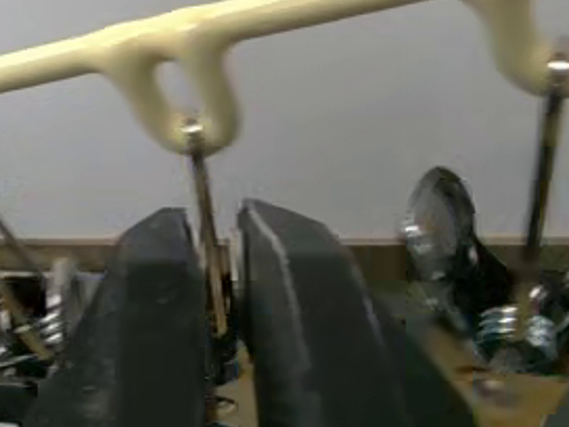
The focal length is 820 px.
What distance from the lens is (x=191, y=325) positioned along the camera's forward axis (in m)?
0.07

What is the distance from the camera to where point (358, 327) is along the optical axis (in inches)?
3.02

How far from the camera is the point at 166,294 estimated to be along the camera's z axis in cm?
7.7

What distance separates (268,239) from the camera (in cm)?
9.1

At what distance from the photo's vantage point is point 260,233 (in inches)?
3.69
